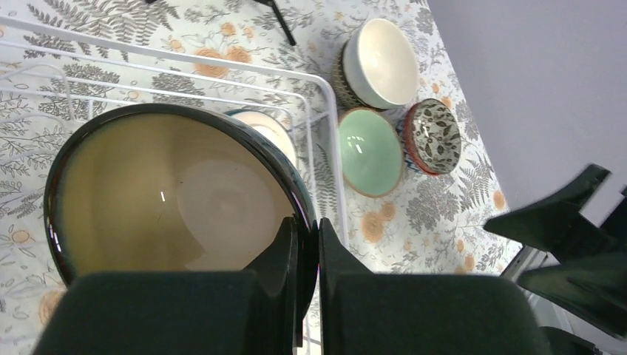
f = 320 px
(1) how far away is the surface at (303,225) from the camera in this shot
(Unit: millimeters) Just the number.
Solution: 122
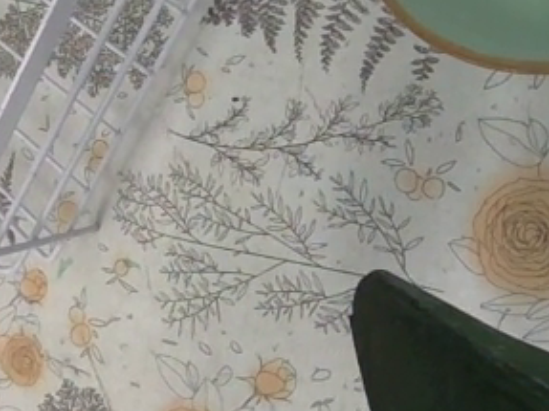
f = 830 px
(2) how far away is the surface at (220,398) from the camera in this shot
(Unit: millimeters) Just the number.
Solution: 363
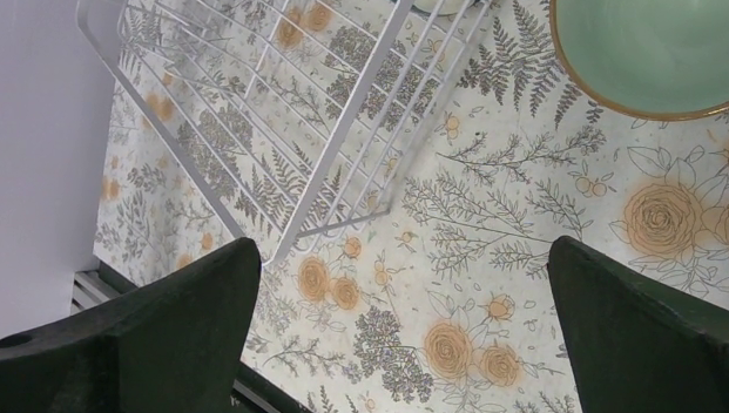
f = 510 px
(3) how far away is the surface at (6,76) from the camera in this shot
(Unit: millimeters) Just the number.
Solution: 699
